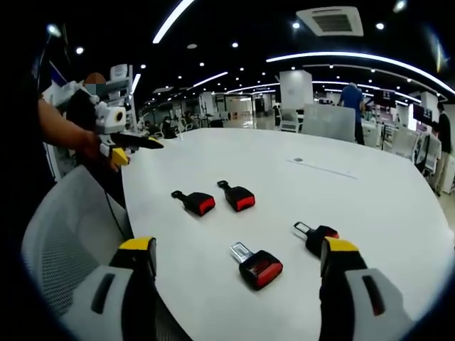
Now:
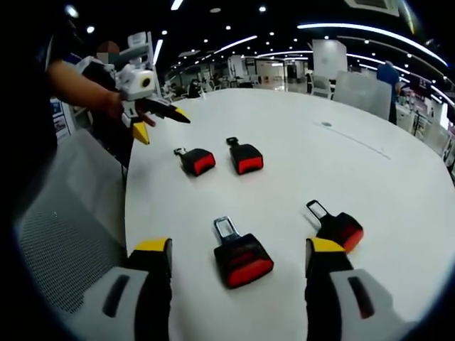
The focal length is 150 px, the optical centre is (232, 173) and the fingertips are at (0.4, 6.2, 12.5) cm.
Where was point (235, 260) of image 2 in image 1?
[256, 268]
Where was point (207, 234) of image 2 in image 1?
[226, 258]
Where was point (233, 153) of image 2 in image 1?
[229, 195]
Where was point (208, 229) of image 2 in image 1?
[226, 254]
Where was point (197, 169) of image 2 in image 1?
[202, 210]
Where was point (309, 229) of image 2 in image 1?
[299, 241]
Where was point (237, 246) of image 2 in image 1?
[255, 259]
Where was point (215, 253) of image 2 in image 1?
[240, 269]
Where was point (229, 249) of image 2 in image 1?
[250, 262]
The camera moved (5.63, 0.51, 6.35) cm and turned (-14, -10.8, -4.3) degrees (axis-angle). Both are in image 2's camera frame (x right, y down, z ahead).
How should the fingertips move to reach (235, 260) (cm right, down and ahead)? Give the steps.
Match in image 1: (256, 268)
Lens distortion: too large to triangulate
Depth by eye ≈ 12.3 cm
Right of the camera ≈ 0.3 cm
Down from the camera ≈ 8.0 cm
Offset = (right, down, depth) - fingertips = (0.3, 8.0, 12.3) - (0.4, 6.2, 12.5) = (-0.1, 1.8, -0.2) cm
If I closed now, would that point be between the fingertips? no
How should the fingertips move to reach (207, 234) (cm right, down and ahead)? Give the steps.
Match in image 1: (226, 258)
Lens distortion: significant, but it mostly cancels in the depth
Corrected for the turn = (226, 258) rotated by (14, 10.8, 4.3) degrees = (249, 215)
Parallax in x = 249 - 207 = 42 px
Pixels from centre = 249 - 232 = 17 px
Depth = (focal length × move right - pixels from centre × move ahead) / parallax = (150 × 5.63 - 17 × 6.35) / 42 = (844.5 - 107.95) / 42 = 736.55 / 42 = 17.5 cm
Right of the camera ≈ -3.1 cm
Down from the camera ≈ 7.6 cm
Offset = (right, down, depth) - fingertips = (-3.1, 7.6, 17.5) - (0.4, 6.2, 12.5) = (-3.5, 1.4, 5.0) cm
If I closed now, would that point be between the fingertips? no
